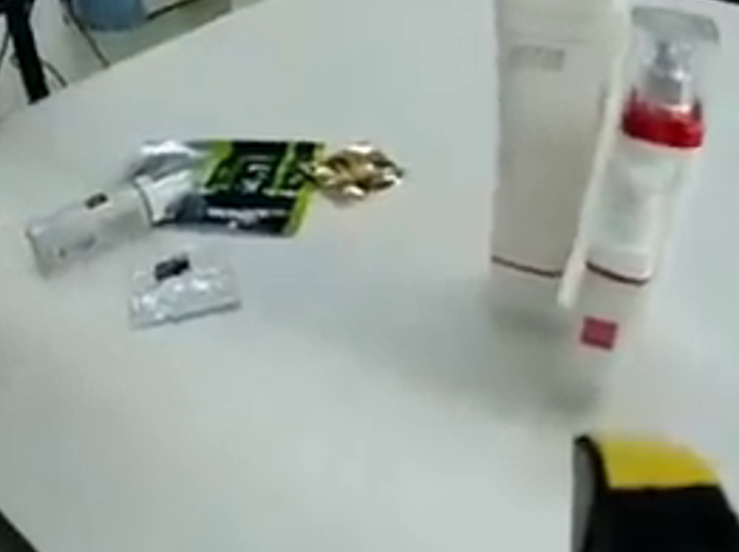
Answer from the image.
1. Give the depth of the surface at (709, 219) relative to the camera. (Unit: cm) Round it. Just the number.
38
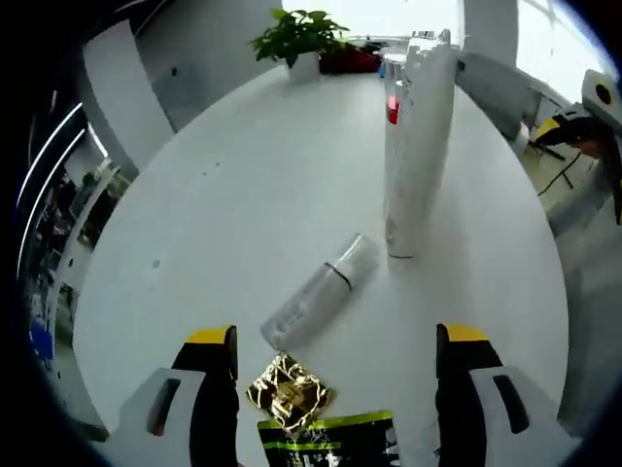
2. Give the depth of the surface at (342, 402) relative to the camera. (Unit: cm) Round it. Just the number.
13
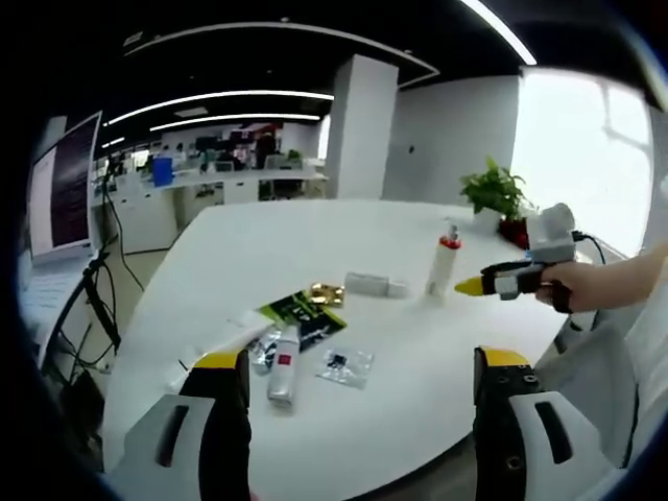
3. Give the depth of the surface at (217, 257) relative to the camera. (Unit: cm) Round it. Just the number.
48
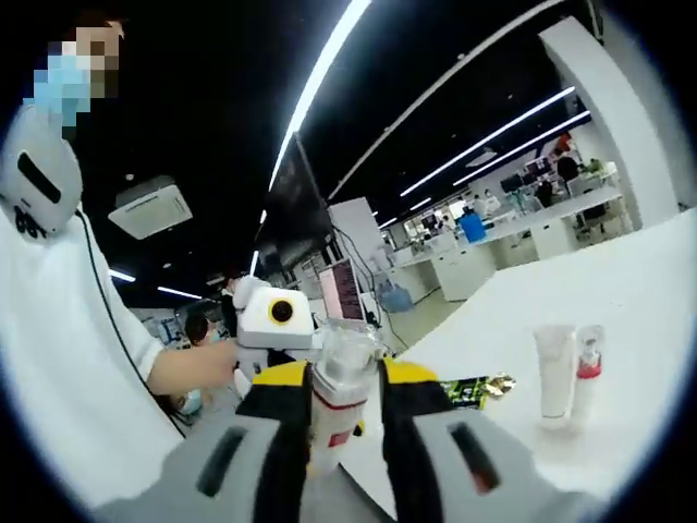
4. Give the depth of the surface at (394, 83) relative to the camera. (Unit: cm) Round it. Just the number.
202
